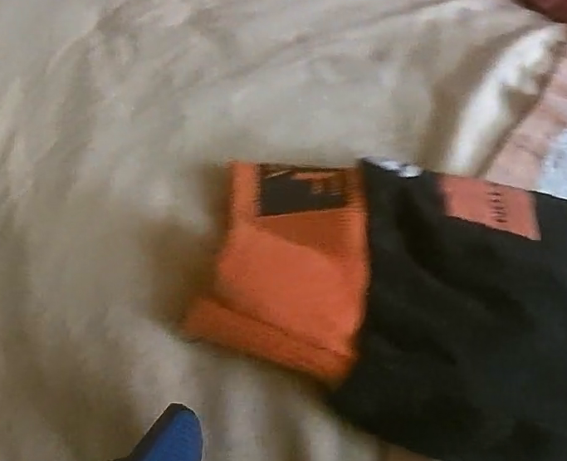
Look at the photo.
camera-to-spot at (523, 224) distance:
18.9 cm.
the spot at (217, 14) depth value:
28.2 cm.
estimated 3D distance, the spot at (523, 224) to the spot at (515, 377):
7.2 cm.
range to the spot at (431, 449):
12.8 cm.
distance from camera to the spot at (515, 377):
14.2 cm.
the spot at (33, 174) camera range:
18.7 cm.
